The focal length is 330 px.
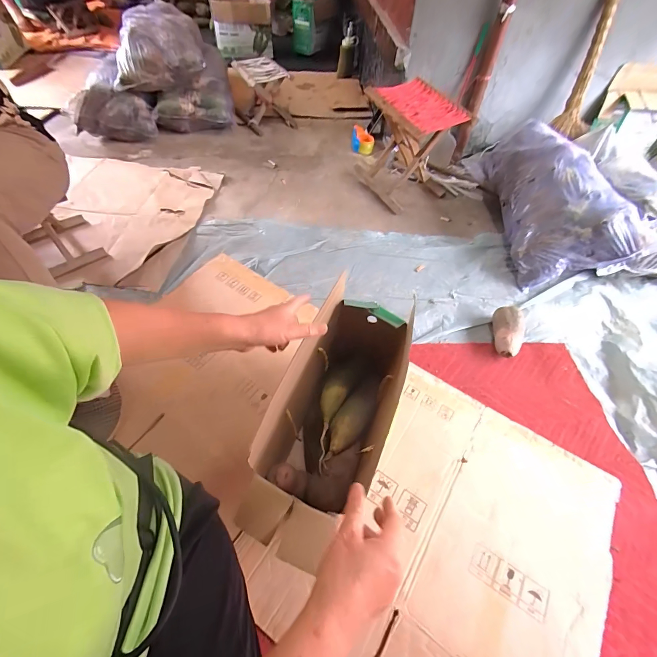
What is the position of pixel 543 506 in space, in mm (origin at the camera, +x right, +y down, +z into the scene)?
(454, 375, 704)

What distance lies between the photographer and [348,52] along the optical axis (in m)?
2.113

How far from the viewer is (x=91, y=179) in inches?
56.85

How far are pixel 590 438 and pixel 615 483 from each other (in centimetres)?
10.5

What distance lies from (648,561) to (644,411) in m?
0.344

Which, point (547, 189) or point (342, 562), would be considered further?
point (547, 189)

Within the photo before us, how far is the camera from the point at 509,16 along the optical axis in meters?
1.166

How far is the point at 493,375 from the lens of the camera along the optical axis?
0.895 meters

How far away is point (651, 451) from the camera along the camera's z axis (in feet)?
2.592

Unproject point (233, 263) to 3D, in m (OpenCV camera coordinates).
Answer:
(-0.312, -0.212, 1.096)

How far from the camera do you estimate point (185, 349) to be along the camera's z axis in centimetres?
40.2

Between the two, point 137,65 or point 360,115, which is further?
point 360,115

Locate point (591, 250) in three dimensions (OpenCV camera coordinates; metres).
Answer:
(0.789, -0.233, 1.002)

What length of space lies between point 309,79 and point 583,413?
249.3cm

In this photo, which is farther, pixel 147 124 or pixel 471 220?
pixel 147 124

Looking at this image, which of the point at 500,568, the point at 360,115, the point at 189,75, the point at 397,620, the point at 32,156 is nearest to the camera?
the point at 397,620

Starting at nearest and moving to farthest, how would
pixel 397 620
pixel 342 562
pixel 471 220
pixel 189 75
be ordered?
pixel 342 562, pixel 397 620, pixel 471 220, pixel 189 75

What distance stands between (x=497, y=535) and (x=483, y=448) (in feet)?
0.562

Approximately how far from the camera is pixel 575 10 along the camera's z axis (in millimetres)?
1188

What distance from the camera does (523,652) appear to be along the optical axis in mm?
572

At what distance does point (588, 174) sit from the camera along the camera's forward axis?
1.071 meters

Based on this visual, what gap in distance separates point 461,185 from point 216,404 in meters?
1.332

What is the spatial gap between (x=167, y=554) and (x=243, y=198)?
1.278 m
